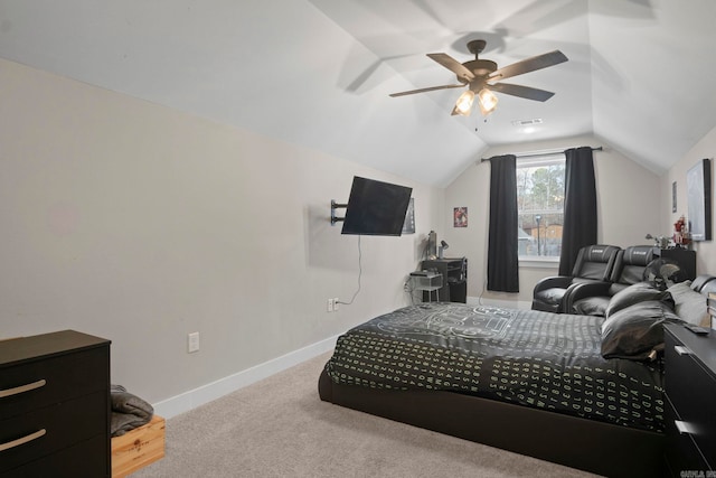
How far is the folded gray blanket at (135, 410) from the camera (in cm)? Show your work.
Opposite edges: (116, 384), (116, 436)
Actual size ≈ 25.7 cm
Size in the image = 436 - 384 = 52 px
Focal length ≈ 390 px
Distance = focal length · actual size / size in the image = 390 · 25.7 / 52 = 192.8 cm
